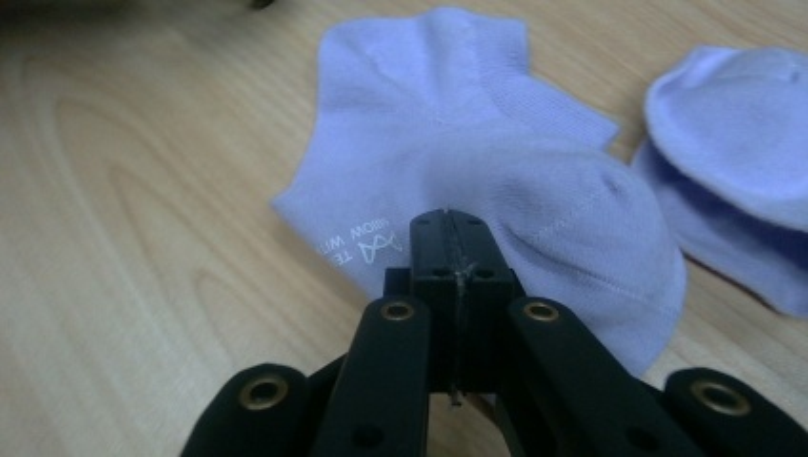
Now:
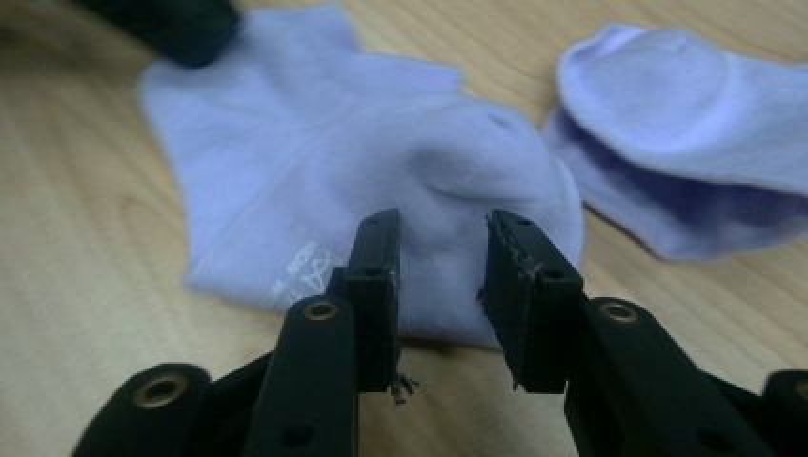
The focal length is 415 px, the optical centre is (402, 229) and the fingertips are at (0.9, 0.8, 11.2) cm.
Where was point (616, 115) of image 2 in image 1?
[720, 156]
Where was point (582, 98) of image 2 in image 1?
[676, 137]
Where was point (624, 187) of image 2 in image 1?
[730, 233]
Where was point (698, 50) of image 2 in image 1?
out of view
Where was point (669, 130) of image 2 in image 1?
[787, 174]
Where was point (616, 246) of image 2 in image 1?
[728, 302]
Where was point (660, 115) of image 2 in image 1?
[776, 156]
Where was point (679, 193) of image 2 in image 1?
[801, 239]
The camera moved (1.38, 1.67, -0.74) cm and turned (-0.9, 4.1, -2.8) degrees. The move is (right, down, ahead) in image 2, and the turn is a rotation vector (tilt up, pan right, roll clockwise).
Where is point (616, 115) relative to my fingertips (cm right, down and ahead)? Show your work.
Match in image 1: (720, 156)
Lens distortion: small
With the camera's turn undone = (720, 156) rotated by (0.9, -4.1, 2.8) degrees = (679, 167)
Disparity in x = 679 - 616 = 63 px
Pixels from centre = 679 - 402 = 277 px
Depth = (focal length * move right - pixels from centre * move ahead) / disparity = (415 * 1.38 - 277 * (-0.74)) / 63 = (572.7 - (-204.98)) / 63 = 777.68 / 63 = 12.3 cm
Right of the camera = (x - centre x) * depth / focal length = (616 - 402) * 12.3 / 415 = 6.3 cm
Down from the camera = (y - centre y) * depth / focal length = (115 - 229) * 12.3 / 415 = -3.4 cm
From the fingertips = (right, down, depth) - fingertips = (6.3, -3.4, 12.3) - (0.9, 0.8, 11.2) = (5.4, -4.2, 1.1) cm
If I closed now, would that point be between the fingertips? no
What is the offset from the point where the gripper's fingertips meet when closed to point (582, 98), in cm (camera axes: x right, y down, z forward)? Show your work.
Match in image 1: (676, 137)
Lens distortion: small
With the camera's turn undone = (676, 137) rotated by (0.9, -4.1, 2.8) degrees = (640, 147)
Disparity in x = 640 - 582 = 58 px
Pixels from centre = 640 - 402 = 238 px
Depth = (focal length * move right - pixels from centre * move ahead) / disparity = (415 * 1.38 - 238 * (-0.74)) / 58 = (572.7 - (-176.12)) / 58 = 748.82 / 58 = 12.9 cm
Right of the camera = (x - centre x) * depth / focal length = (582 - 402) * 12.9 / 415 = 5.6 cm
Down from the camera = (y - centre y) * depth / focal length = (98 - 229) * 12.9 / 415 = -4.1 cm
From the fingertips = (right, down, depth) - fingertips = (5.6, -4.1, 12.9) - (0.9, 0.8, 11.2) = (4.7, -4.9, 1.7) cm
If I closed now, would that point be between the fingertips? no
